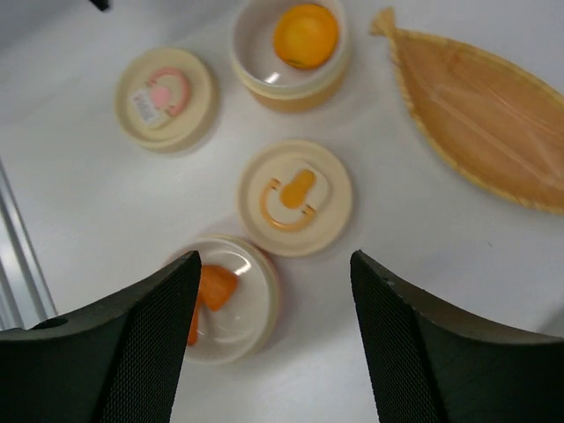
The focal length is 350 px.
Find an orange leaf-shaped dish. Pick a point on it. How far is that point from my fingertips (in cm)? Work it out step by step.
Where the fingertips would meet: pixel (273, 261), depth ≈ 14.9 cm
Orange leaf-shaped dish: pixel (492, 119), depth ≈ 31.4 cm
Forward = object depth - fingertip depth = 31.4 - 14.9 = 16.5 cm
Right of the fingertips ≈ 19.7 cm
Down from the fingertips ≈ -10.8 cm
Straight-line distance = √(forward² + right² + down²) = √(16.5² + 19.7² + (-10.8)²) = 27.9 cm
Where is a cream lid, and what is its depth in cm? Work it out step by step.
Location: (294, 193)
Opposite edges: (243, 224), (346, 172)
Size in the image = √((346 - 243)² + (224 - 172)²) = 115 px
Actual size ≈ 11.0 cm
Distance from the camera = focal length × actual size / size in the image = 350 × 11.0 / 115 = 33.5 cm
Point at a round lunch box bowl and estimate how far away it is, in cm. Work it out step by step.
Location: (233, 332)
Opposite edges: (231, 363), (233, 237)
Size in the image = √((233 - 231)² + (363 - 237)²) = 126 px
Actual size ≈ 10.7 cm
Distance from the camera = focal length × actual size / size in the image = 350 × 10.7 / 126 = 29.7 cm
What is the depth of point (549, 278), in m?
0.30
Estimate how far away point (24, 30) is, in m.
0.43
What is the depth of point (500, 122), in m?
0.31
